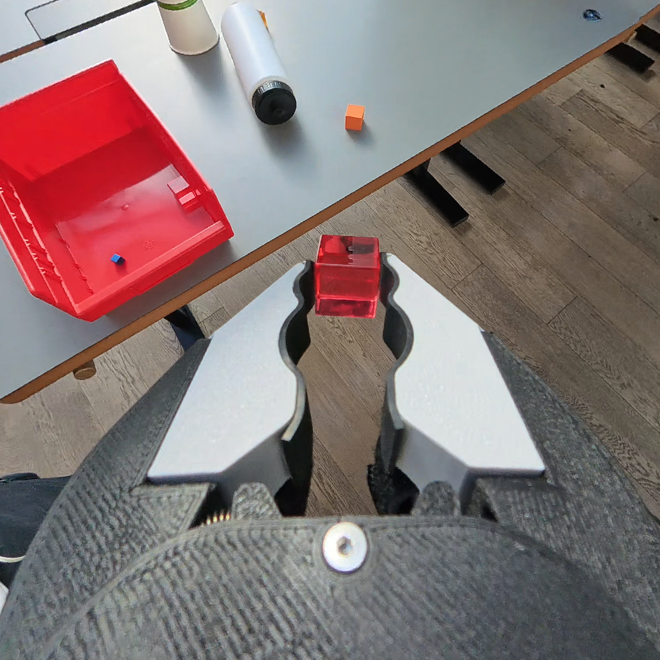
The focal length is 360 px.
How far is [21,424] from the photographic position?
4.022 ft

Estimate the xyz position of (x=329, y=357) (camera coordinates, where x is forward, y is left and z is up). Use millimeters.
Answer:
(1228, -4, -78)

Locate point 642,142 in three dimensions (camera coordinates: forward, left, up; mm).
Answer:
(1383, -1325, 800)

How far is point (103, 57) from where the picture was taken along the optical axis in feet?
2.04

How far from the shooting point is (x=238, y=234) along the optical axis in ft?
1.69

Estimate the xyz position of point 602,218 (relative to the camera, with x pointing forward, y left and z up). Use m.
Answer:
(1.304, -1.054, 0.440)

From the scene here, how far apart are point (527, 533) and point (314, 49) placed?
0.77 meters

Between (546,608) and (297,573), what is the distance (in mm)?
31

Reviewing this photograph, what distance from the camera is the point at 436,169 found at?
1405 mm

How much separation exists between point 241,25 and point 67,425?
3.997 feet

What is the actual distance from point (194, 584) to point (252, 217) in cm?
51.9

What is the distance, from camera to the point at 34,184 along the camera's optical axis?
54.9cm

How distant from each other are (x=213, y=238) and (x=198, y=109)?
0.28m

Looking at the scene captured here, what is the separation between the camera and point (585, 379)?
1160 millimetres

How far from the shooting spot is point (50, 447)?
1.20m

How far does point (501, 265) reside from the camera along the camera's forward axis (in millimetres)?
1280

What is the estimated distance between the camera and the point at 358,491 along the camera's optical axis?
1119mm
